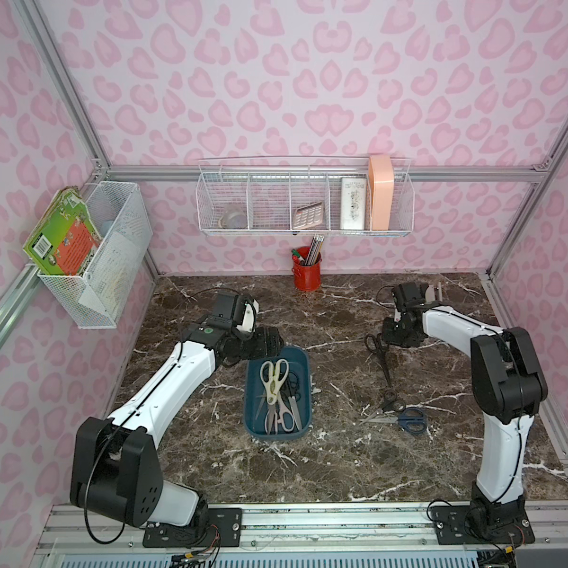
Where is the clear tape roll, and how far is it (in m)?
(231, 220), 0.945 m
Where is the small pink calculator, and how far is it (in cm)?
(307, 216), 96.1 cm
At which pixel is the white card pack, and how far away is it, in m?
(353, 190), 0.934 m
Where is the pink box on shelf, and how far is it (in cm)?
(381, 176), 82.6 cm
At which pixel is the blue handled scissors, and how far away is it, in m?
(391, 411), 0.916 m
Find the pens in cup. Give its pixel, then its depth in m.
(315, 248), 1.139 m
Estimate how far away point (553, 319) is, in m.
0.997
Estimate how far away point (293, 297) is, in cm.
117.1
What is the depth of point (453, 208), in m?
1.086
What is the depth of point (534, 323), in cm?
107.9
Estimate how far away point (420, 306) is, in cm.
77.9
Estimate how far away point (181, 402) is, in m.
0.528
